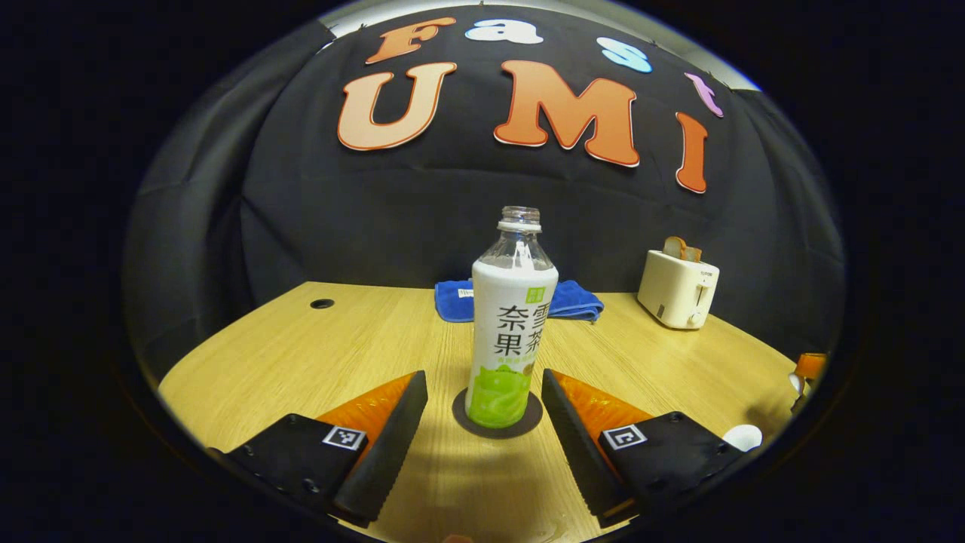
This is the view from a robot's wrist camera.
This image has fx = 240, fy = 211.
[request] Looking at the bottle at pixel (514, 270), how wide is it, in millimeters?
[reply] 51 mm
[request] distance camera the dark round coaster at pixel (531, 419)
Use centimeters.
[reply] 21.3 cm
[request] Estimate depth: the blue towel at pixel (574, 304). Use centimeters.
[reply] 49.5 cm
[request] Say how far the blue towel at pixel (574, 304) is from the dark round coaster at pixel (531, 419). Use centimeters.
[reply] 33.5 cm
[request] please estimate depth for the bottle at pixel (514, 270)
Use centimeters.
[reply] 14.9 cm
